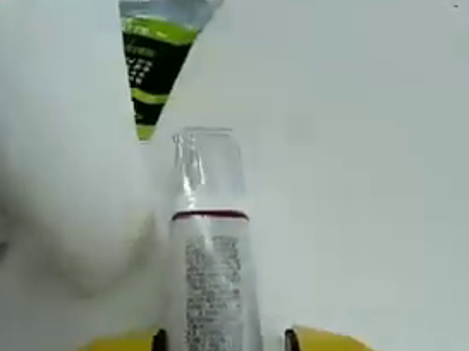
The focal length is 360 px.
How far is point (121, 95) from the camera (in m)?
0.080
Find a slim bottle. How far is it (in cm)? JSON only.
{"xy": [215, 334], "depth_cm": 9.8}
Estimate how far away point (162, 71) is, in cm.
20.3
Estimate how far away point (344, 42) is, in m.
0.240
